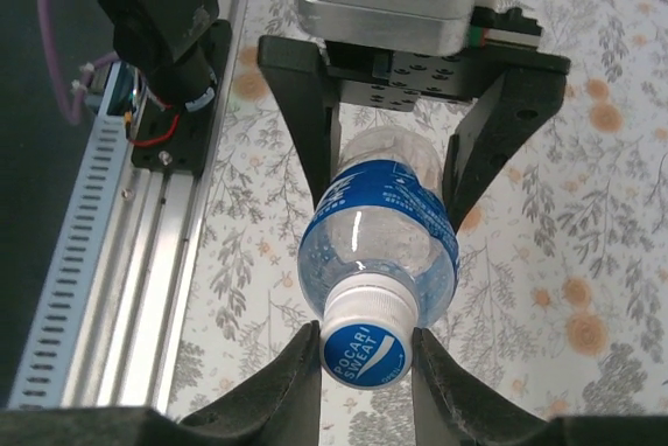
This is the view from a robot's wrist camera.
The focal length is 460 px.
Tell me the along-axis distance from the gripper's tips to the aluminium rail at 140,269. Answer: ~200 millimeters
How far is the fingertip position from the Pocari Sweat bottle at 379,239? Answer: ~33 millimeters
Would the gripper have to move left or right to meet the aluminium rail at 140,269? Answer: Left
